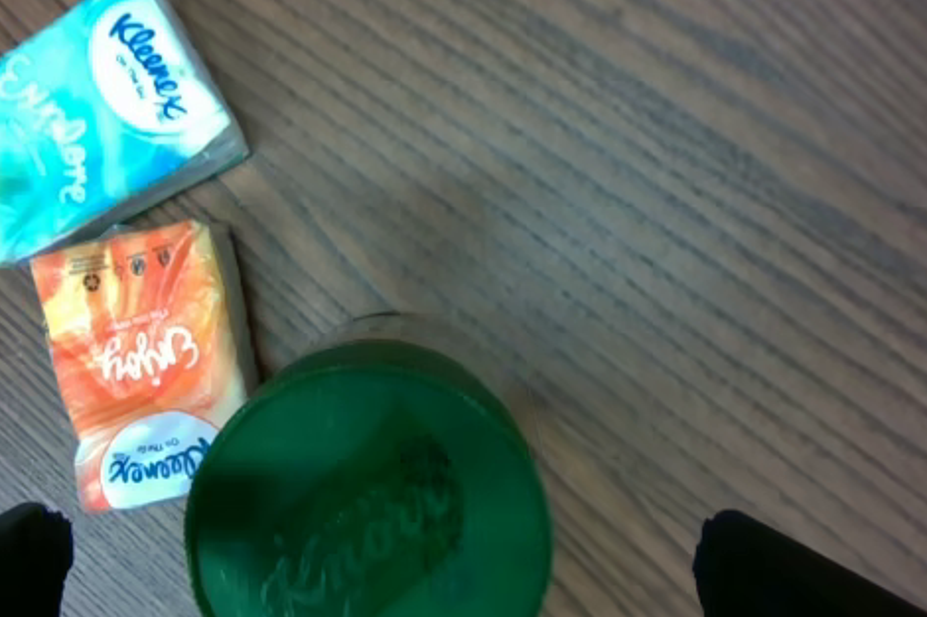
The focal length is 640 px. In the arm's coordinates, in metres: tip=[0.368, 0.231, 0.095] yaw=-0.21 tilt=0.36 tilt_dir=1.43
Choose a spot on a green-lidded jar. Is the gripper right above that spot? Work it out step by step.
Green-lidded jar: pixel (371, 539)
Where the gripper would land: (396, 497)
Gap right in the picture ≈ -0.005 m
Gap up in the picture ≈ -0.007 m
Picture right, in the arm's axes = (cos(yaw), sin(yaw)) = (cos(-0.21), sin(-0.21)) = (0.978, -0.208)
Picture up, in the arm's axes = (-sin(yaw), cos(yaw)) = (0.208, 0.978)
Move = gap right * picture right + gap up * picture up = -0.005 * (0.978, -0.208) + (-0.007) * (0.208, 0.978) = (-0.006, -0.006) m
Target = tip + move = (0.368, 0.231) + (-0.006, -0.006) = (0.362, 0.225) m
Length of the move = sqrt((-0.006)^2 + (-0.006)^2) = 0.008 m
Lined up (within 0.02 m)? 0.008 < 0.02, so yes
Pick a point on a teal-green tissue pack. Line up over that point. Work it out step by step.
Teal-green tissue pack: pixel (87, 125)
Where the gripper would land: (396, 497)
Gap right in the picture ≈ -0.084 m
Gap up in the picture ≈ 0.077 m
Picture right, in the arm's axes = (cos(yaw), sin(yaw)) = (cos(-0.21), sin(-0.21)) = (0.978, -0.208)
Picture up, in the arm's axes = (-sin(yaw), cos(yaw)) = (0.208, 0.978)
Move = gap right * picture right + gap up * picture up = -0.084 * (0.978, -0.208) + 0.077 * (0.208, 0.978) = (-0.066, 0.093) m
Target = tip + move = (0.368, 0.231) + (-0.066, 0.093) = (0.302, 0.324) m
Length of the move = sqrt((-0.066)^2 + 0.093^2) = 0.114 m
Lined up before the move (within 0.02 m)? 0.114 >= 0.02, so no
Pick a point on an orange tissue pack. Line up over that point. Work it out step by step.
Orange tissue pack: pixel (139, 290)
Where the gripper would land: (396, 497)
Gap right in the picture ≈ -0.072 m
Gap up in the picture ≈ 0.034 m
Picture right, in the arm's axes = (cos(yaw), sin(yaw)) = (cos(-0.21), sin(-0.21)) = (0.978, -0.208)
Picture up, in the arm's axes = (-sin(yaw), cos(yaw)) = (0.208, 0.978)
Move = gap right * picture right + gap up * picture up = -0.072 * (0.978, -0.208) + 0.034 * (0.208, 0.978) = (-0.063, 0.048) m
Target = tip + move = (0.368, 0.231) + (-0.063, 0.048) = (0.305, 0.279) m
Length of the move = sqrt((-0.063)^2 + 0.048^2) = 0.079 m
Lined up before the move (within 0.02 m)? 0.079 >= 0.02, so no
